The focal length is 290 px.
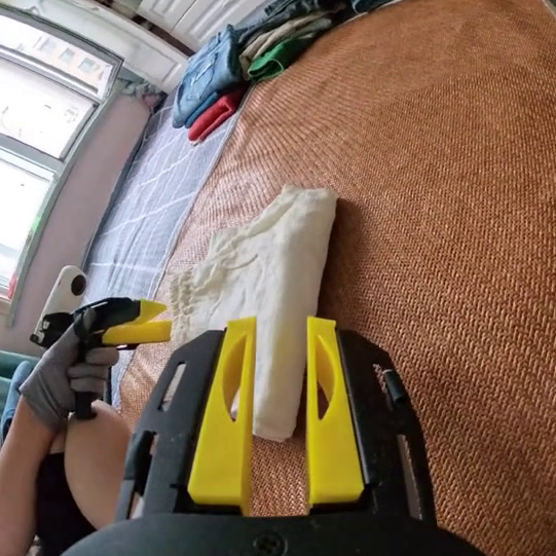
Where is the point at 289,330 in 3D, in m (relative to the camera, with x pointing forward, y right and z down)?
(0.208, 0.008, 0.038)

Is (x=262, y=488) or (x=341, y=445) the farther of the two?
(x=262, y=488)

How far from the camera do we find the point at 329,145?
12.89 inches

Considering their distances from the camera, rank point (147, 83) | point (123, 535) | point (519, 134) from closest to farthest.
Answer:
point (123, 535), point (519, 134), point (147, 83)

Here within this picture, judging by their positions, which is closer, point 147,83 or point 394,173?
point 394,173

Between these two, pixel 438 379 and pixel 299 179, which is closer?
pixel 438 379

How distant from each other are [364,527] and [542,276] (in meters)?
0.167

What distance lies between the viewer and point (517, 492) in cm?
8.4

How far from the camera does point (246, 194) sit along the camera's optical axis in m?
0.429

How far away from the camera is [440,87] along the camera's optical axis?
0.240 meters

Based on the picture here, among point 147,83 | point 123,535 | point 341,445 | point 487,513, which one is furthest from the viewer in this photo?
point 147,83

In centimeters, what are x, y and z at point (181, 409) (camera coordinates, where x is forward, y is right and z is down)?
(7.3, -2.8, 3.6)

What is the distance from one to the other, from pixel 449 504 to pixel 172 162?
3.522ft

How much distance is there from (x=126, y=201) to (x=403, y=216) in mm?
1404

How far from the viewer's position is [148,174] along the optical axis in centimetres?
116.7

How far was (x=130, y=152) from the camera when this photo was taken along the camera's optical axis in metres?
1.740

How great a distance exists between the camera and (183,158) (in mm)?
838

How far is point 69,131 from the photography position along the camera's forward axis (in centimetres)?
163.8

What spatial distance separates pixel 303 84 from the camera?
1.530 feet

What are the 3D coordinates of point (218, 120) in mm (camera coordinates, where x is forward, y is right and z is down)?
(692, -155, -410)

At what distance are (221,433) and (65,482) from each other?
0.369 m

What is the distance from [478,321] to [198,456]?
0.161 meters

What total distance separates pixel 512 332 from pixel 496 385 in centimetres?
3.1
